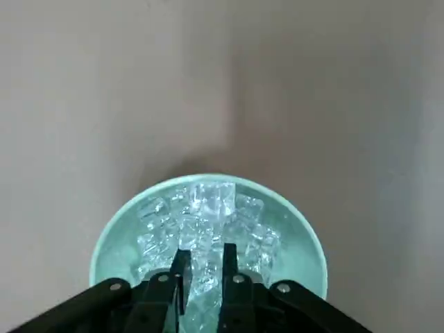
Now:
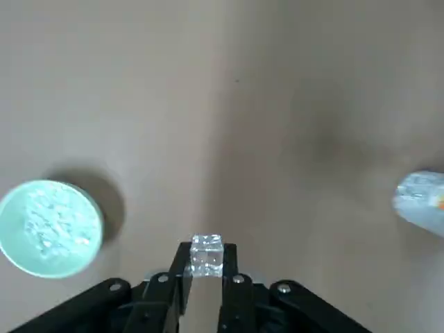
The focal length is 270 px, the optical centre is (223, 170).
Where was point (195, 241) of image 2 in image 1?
moved
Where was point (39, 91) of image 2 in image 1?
out of view
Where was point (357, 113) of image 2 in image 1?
out of view
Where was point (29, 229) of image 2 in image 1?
hidden
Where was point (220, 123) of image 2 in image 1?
out of view
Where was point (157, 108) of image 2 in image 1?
out of view
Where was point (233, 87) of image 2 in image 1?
out of view
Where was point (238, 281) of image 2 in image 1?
on the gripper
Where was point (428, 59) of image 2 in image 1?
out of view
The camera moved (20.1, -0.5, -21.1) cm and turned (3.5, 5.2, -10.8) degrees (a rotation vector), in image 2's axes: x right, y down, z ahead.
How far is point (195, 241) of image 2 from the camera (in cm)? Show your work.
Match in image 1: it moved, so can't triangulate
Depth ≈ 14.0 cm
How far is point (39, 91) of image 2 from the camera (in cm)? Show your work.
Match in image 1: out of view, so can't triangulate
Depth ≈ 38.4 cm
